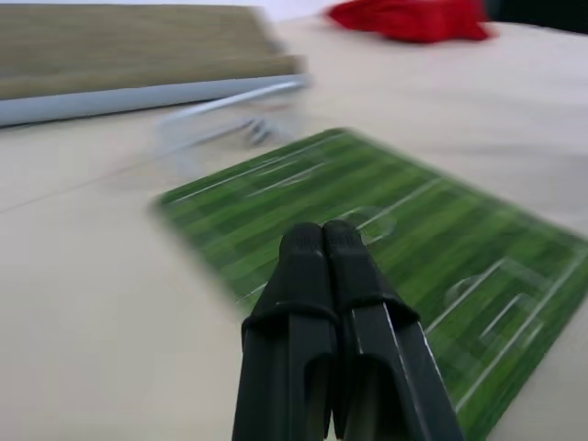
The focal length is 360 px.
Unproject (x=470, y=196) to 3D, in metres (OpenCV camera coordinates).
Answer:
(0.130, -0.019, 0.265)

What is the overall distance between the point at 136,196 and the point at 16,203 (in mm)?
86

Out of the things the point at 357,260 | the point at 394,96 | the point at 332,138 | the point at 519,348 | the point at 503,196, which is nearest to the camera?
the point at 357,260

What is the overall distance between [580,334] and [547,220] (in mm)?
95

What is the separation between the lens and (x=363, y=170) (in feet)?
0.969

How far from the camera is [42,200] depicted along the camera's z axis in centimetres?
26.3

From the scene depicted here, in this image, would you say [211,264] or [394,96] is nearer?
[211,264]

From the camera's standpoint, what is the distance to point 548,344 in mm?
165

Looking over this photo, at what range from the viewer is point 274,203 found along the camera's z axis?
258 mm

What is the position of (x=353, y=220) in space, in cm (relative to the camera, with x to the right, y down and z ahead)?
(3.9, -0.1, 24.2)

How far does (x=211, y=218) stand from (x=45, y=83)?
0.916ft

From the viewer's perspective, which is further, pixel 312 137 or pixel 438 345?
pixel 312 137

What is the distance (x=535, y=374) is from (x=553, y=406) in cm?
1.4

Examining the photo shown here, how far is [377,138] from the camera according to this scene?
34.6cm

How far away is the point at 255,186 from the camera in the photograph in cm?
27.4

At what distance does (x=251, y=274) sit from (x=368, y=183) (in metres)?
0.127

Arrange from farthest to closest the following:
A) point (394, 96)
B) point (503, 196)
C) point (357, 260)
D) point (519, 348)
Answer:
point (394, 96) → point (503, 196) → point (519, 348) → point (357, 260)

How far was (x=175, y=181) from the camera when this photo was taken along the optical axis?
28.1 centimetres

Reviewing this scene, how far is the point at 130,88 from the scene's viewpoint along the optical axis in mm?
385

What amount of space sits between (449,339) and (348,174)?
0.156 metres

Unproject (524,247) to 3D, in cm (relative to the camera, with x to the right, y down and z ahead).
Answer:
(14.1, 1.6, 21.9)

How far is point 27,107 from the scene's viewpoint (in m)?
0.353

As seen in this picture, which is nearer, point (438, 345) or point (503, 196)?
point (438, 345)
